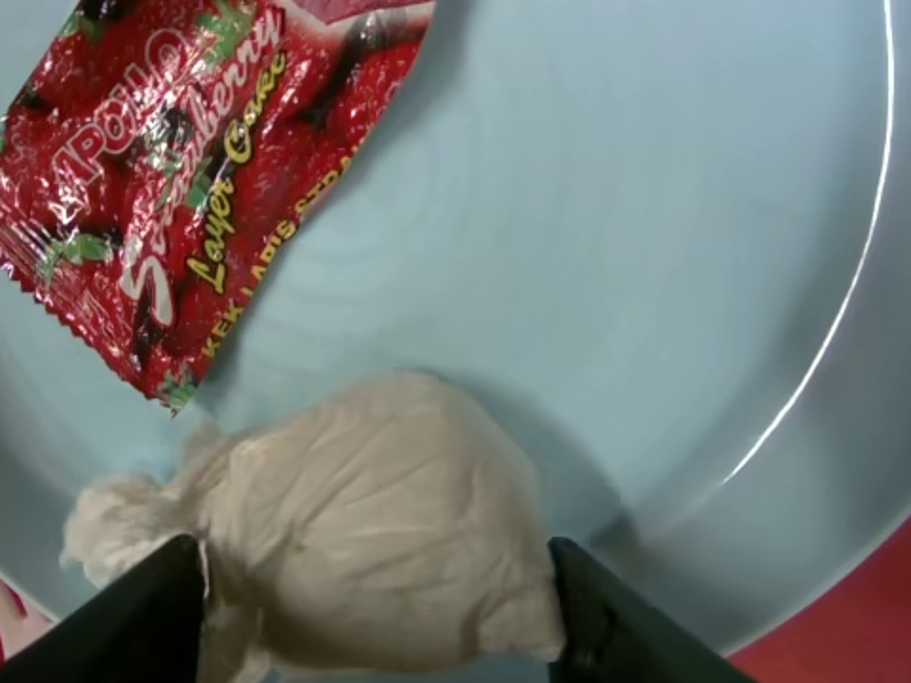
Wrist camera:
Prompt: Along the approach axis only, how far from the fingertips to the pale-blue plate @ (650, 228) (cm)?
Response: 2.4 cm

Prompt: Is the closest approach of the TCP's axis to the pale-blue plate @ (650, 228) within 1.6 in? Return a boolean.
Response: false

